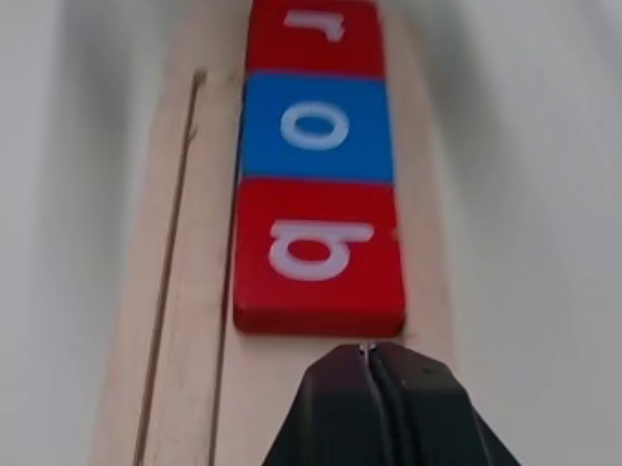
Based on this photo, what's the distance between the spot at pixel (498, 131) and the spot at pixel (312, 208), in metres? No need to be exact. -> about 0.07 m
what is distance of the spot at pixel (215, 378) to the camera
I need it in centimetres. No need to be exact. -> about 13 cm
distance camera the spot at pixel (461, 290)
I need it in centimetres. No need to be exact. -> about 16 cm
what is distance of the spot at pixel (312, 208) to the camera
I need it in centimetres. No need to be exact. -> about 14 cm
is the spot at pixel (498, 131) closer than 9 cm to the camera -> nope
